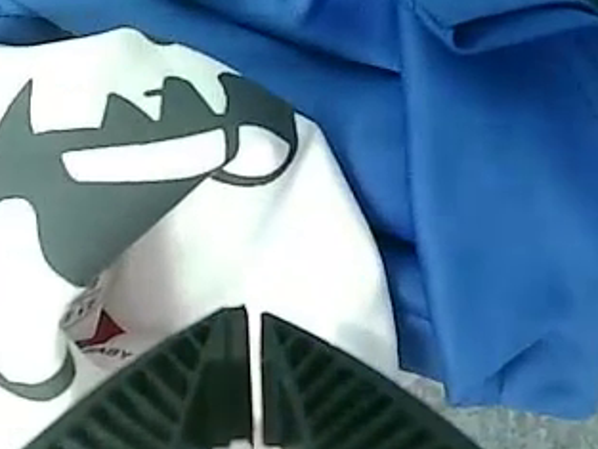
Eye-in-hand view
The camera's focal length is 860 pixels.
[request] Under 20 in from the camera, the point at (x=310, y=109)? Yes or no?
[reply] Yes
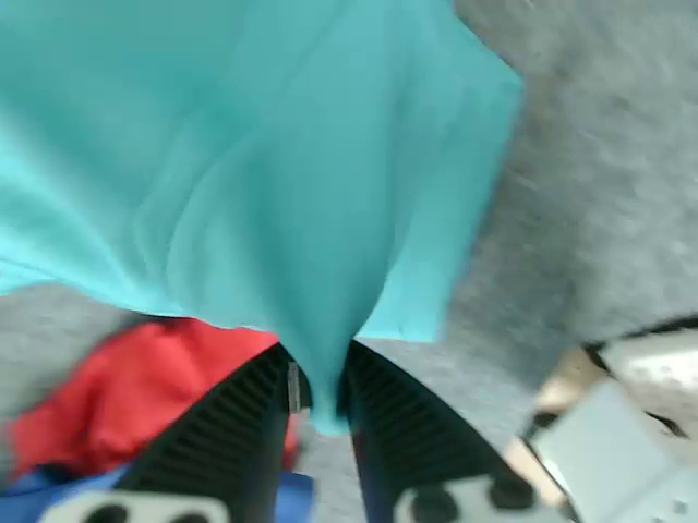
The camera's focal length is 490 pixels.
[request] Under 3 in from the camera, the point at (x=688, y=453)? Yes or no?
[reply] No
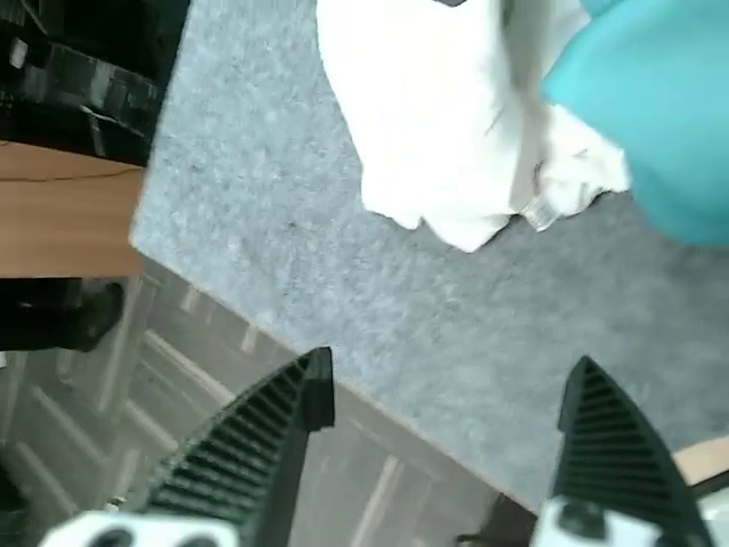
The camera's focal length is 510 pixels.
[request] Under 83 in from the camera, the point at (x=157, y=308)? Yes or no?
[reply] Yes
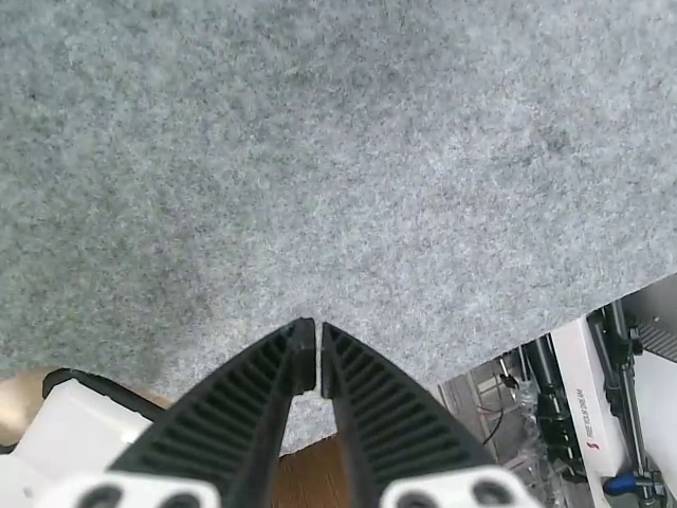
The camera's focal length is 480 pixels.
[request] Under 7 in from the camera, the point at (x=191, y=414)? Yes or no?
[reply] Yes
